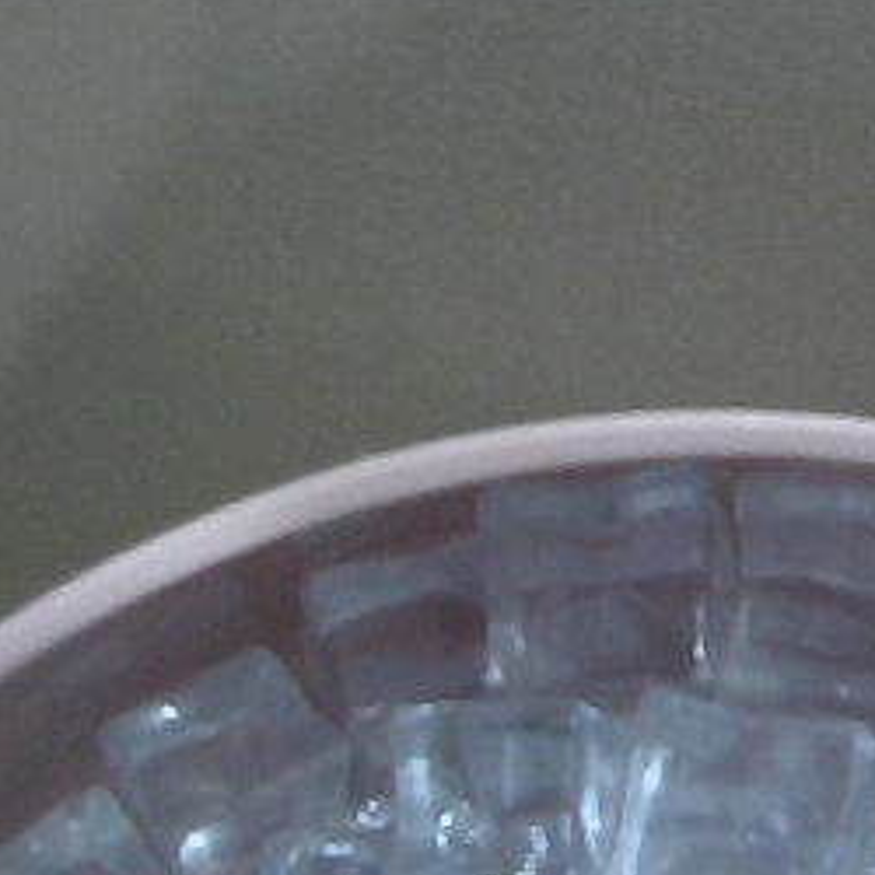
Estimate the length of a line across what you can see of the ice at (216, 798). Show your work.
Physical size: about 2.4 cm
Edge pixels: (154, 843), (325, 721)
Size in pixels = sqrt((325 - 154)^2 + (843 - 721)^2) = 210 px
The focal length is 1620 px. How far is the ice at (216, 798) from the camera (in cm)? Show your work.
Depth = focal length * physical size / size in pixels = 1620 * 2.4 / 210 = 18.5 cm
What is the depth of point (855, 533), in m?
0.16
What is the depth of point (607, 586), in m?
0.17
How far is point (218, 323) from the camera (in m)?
0.22
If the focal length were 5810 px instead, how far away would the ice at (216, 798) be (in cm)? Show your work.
Depth = focal length * physical size / size in pixels = 5810 * 2.4 / 210 = 66.4 cm
